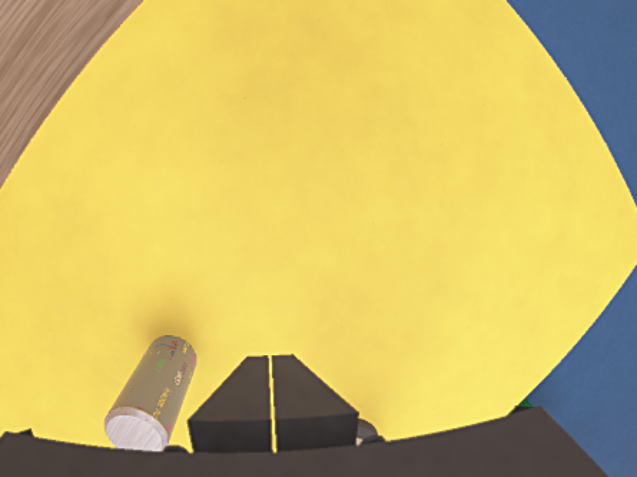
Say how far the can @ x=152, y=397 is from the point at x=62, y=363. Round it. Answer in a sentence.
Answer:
Measured in 3D, the distance from the can @ x=152, y=397 to the point at x=62, y=363 is 0.19 metres.
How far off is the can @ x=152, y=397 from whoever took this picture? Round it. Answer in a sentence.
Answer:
Relative to the camera, the can @ x=152, y=397 sits at a depth of 0.27 metres.
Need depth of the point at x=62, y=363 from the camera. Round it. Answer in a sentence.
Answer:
The distance between the lens and the point at x=62, y=363 is 0.37 metres.
